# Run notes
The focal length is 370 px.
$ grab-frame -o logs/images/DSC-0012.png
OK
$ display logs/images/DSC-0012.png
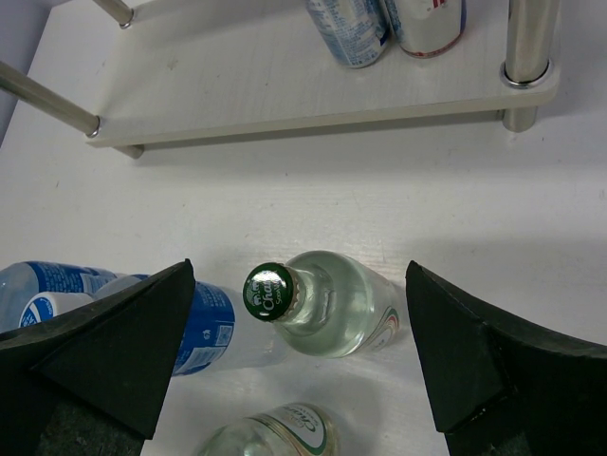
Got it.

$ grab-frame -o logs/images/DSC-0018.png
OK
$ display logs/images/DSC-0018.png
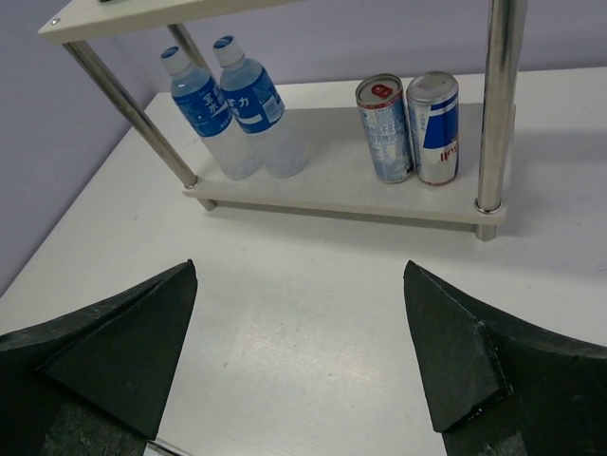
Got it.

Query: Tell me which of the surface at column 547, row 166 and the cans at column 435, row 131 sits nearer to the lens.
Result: the cans at column 435, row 131
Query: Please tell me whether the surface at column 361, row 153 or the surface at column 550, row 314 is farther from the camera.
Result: the surface at column 361, row 153
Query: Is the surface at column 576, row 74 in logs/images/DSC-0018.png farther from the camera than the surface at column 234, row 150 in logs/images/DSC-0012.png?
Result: yes
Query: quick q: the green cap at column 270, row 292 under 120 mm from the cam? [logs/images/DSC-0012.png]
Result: no
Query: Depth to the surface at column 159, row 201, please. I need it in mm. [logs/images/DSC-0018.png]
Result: 740 mm
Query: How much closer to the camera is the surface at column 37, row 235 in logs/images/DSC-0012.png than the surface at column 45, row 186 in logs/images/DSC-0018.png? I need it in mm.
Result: 235 mm
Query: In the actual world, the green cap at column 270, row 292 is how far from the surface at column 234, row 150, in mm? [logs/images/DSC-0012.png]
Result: 296 mm
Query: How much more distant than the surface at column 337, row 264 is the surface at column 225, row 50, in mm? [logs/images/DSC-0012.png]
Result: 174 mm
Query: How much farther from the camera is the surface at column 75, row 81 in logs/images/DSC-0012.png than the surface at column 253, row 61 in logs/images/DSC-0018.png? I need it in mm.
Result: 184 mm
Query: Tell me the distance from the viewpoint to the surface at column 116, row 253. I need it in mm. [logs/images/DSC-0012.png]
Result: 474 mm
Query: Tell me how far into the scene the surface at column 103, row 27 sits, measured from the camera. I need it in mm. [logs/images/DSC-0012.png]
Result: 644 mm
